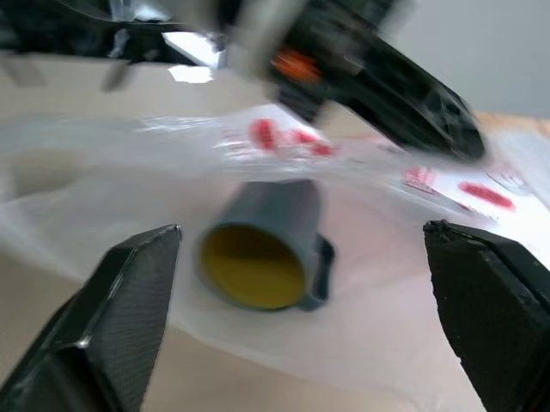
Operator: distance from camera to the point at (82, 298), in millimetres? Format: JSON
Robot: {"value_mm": 62}
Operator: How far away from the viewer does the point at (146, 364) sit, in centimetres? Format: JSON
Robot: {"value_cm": 7.3}
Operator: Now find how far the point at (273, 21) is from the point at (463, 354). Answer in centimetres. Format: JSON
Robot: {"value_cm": 12.6}
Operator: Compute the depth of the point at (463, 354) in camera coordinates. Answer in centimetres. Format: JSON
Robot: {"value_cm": 7.8}
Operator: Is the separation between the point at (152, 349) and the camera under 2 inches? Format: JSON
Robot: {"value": false}
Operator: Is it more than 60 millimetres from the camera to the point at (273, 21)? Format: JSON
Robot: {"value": true}
